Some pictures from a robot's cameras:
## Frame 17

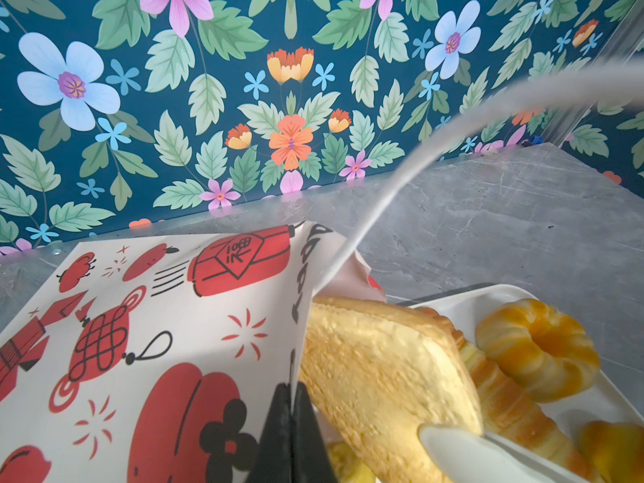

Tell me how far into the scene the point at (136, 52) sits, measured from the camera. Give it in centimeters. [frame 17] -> Roughly 27.4 centimetres.
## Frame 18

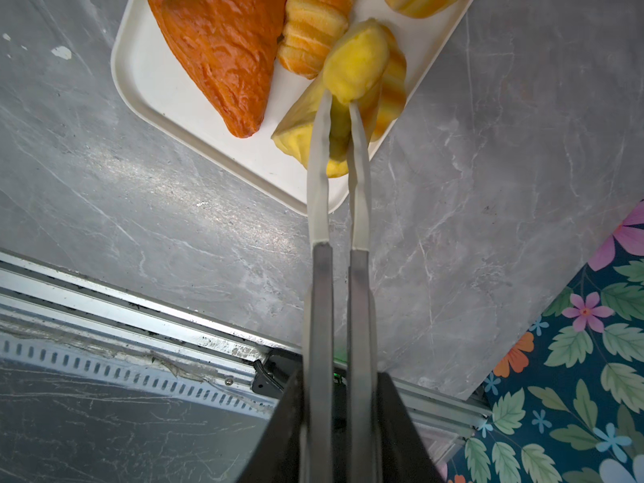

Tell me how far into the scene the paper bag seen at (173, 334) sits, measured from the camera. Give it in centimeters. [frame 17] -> Roughly 14.1 centimetres.
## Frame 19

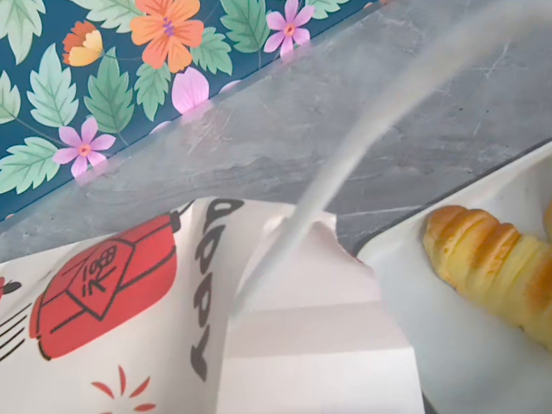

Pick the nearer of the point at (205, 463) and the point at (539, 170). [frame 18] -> The point at (539, 170).
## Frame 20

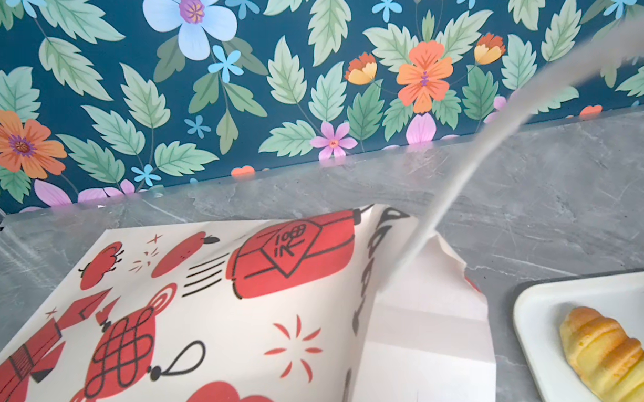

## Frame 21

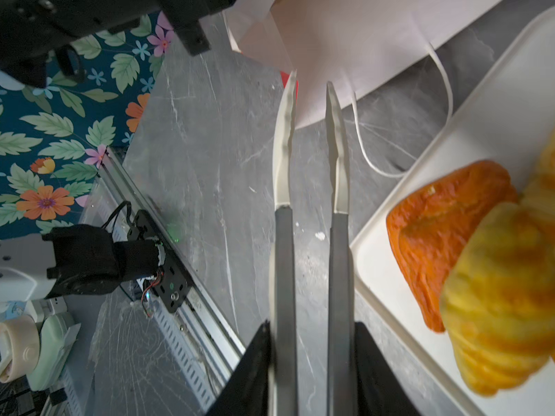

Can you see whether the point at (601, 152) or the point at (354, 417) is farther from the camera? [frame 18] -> The point at (601, 152).
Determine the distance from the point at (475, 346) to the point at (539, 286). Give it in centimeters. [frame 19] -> Roughly 4.6 centimetres.
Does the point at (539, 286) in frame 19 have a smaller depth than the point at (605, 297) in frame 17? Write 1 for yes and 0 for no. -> 1
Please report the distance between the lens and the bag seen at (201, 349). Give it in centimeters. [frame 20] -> Roughly 14.8 centimetres.
